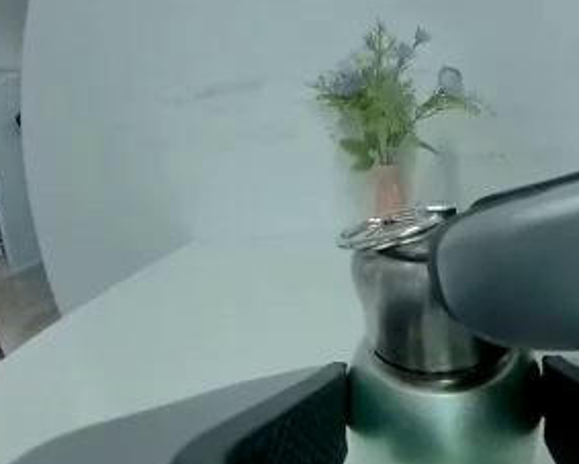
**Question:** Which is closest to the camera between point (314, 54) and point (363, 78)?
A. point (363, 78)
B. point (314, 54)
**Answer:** A

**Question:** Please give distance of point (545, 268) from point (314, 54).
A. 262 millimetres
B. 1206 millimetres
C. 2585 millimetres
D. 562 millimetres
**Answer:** D

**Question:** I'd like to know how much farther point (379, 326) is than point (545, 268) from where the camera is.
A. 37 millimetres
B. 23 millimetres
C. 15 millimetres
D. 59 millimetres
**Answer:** D

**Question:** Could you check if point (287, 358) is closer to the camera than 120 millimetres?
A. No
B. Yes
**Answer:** A

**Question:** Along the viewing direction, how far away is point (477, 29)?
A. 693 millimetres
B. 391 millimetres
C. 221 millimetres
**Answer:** B

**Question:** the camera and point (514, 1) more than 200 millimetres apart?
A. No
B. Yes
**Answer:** B

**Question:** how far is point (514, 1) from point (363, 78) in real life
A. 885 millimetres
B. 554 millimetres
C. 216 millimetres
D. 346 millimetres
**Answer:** D

